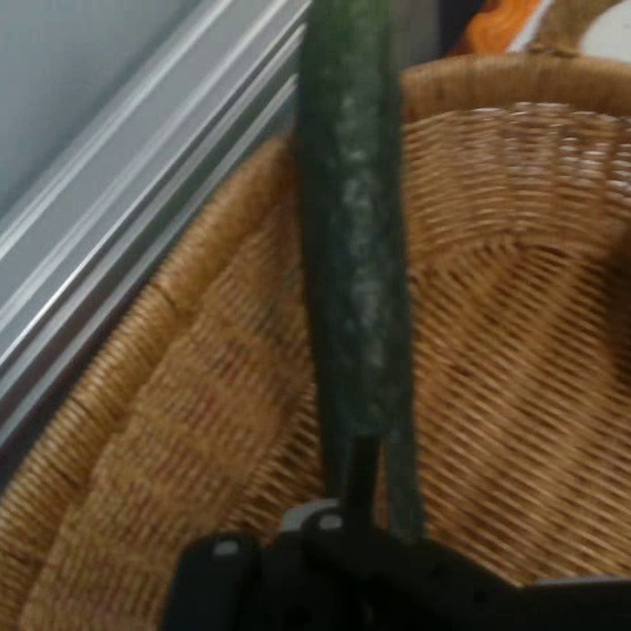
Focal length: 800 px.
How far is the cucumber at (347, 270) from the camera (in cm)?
26.9
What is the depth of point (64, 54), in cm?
41.3
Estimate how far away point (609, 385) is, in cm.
32.4
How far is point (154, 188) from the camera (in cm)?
41.5
